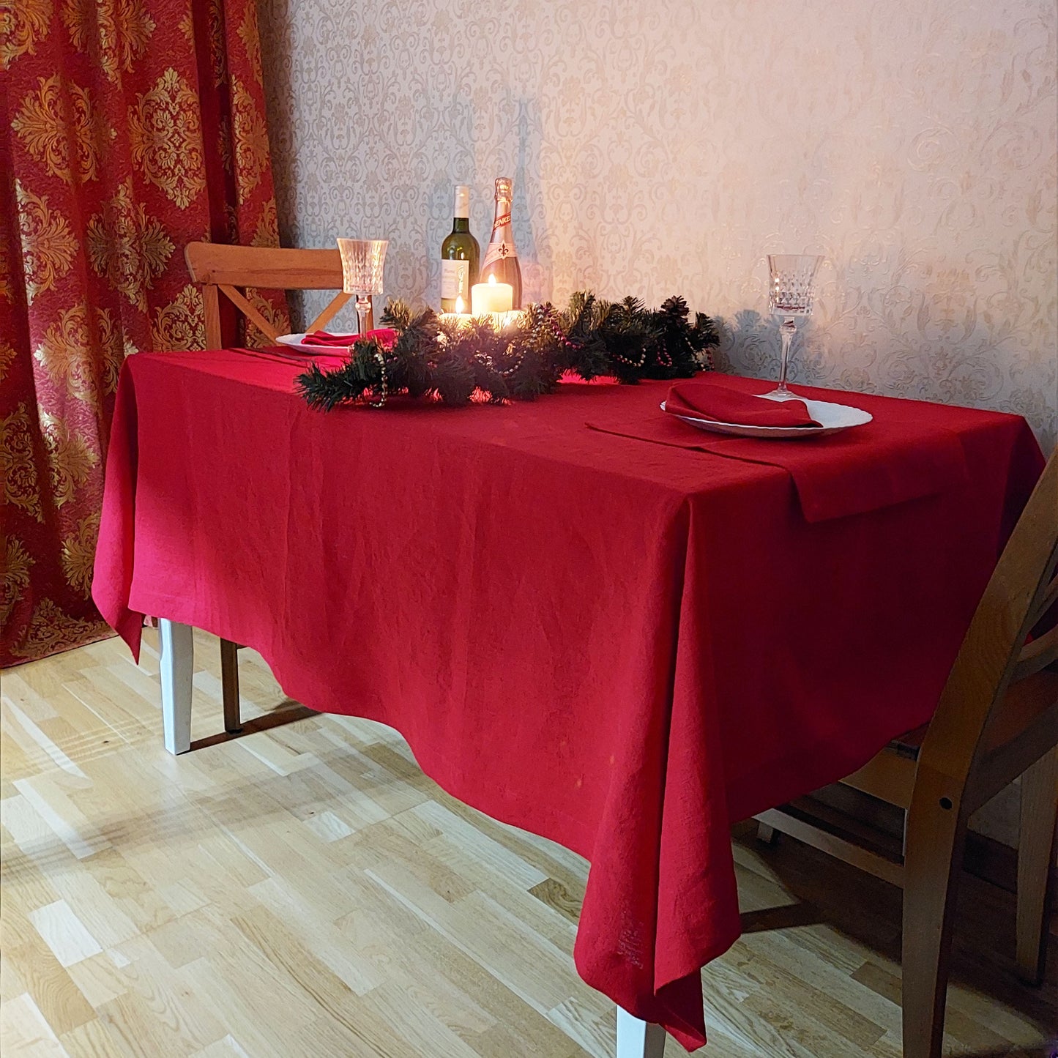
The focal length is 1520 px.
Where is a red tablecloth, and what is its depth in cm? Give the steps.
Pixel: (556, 611)
Edges: (106, 491), (925, 713)
Size in the image = sqrt((925 - 106)^2 + (713 - 491)^2) = 849 px
Physical size: about 112.0 cm
Distance from the camera = focal length * physical size / size in the image = 1520 * 112.0 / 849 = 200.5 cm
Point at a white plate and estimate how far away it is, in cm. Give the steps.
Pixel: (816, 411)
Edges: (661, 408), (873, 417)
Size in the image = sqrt((873 - 661)^2 + (417 - 408)^2) = 212 px
Physical size: about 29.6 cm
Distance from the camera = focal length * physical size / size in the image = 1520 * 29.6 / 212 = 212.2 cm
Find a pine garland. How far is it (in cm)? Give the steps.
Pixel: (515, 352)
Edges: (299, 375), (715, 330)
Size in the image = sqrt((715 - 299)^2 + (375 - 330)^2) = 418 px
Physical size: about 63.8 cm
Distance from the camera = focal length * physical size / size in the image = 1520 * 63.8 / 418 = 232.0 cm
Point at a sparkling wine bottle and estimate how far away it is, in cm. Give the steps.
Pixel: (503, 244)
Edges: (499, 177), (514, 307)
Size in the image = sqrt((514 - 499)^2 + (307 - 177)^2) = 131 px
Physical size: about 25.8 cm
Distance from the camera = focal length * physical size / size in the image = 1520 * 25.8 / 131 = 299.4 cm
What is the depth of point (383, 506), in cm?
216.4
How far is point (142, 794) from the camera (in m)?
2.797
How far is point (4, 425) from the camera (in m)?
3.466
